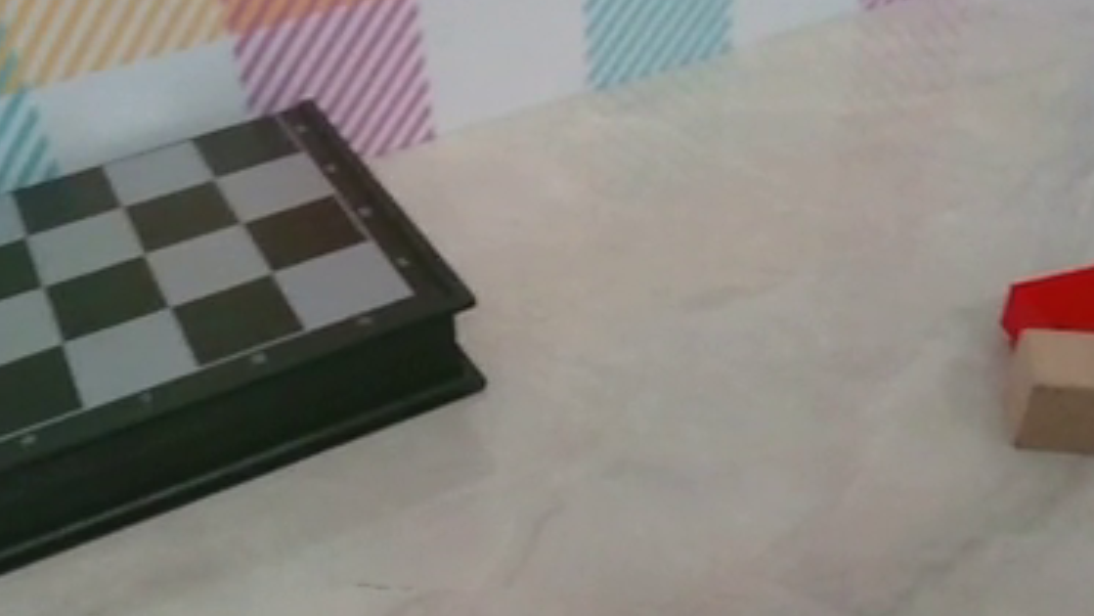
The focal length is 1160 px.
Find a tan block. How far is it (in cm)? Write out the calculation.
Location: (1066, 374)
Endpoints: (1063, 449), (1072, 332)
Size in the image = sqrt((1072 - 1063)^2 + (449 - 332)^2) = 117 px
Physical size ≈ 4.0 cm
Distance from the camera = focal length * physical size / size in the image = 1160 * 4.0 / 117 = 39.7 cm
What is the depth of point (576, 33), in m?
0.578
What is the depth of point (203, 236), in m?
0.455
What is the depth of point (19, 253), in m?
0.455
